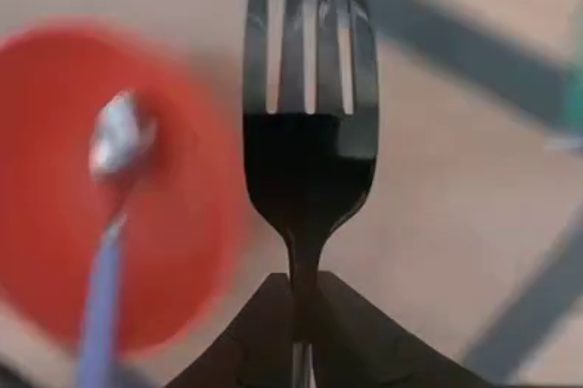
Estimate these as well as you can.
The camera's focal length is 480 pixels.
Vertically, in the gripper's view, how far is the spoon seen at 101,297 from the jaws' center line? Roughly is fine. down 6 cm
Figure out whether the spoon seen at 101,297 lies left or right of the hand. left
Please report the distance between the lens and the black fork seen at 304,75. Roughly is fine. 10 cm
